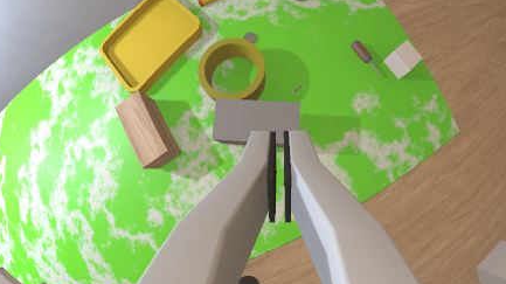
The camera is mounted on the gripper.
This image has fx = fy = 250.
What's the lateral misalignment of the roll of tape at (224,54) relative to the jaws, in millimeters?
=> left by 86
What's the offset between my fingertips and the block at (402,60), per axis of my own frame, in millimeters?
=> right by 194, then up by 19, then forward by 254
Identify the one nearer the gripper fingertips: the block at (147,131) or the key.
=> block
